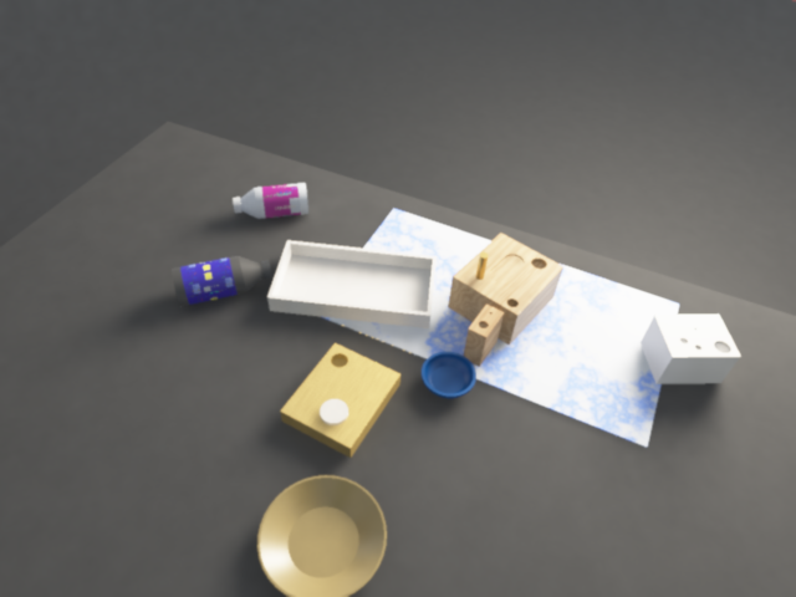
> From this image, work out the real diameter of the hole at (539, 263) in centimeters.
3
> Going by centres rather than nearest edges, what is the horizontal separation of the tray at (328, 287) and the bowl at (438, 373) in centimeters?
25
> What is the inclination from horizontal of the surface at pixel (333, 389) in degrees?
0
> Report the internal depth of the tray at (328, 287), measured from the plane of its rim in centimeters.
3
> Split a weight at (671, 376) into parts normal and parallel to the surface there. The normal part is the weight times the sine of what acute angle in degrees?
0
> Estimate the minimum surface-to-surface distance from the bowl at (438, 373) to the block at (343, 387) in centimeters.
3
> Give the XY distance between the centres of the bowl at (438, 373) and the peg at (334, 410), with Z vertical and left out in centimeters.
19
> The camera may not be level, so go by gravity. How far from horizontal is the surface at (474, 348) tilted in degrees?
90
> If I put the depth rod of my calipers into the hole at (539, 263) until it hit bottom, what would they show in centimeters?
1
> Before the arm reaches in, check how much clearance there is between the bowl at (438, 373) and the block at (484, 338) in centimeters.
1
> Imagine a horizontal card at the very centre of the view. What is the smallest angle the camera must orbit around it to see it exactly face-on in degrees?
43
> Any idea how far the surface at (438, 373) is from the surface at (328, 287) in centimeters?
26
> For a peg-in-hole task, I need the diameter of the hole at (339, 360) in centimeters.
3
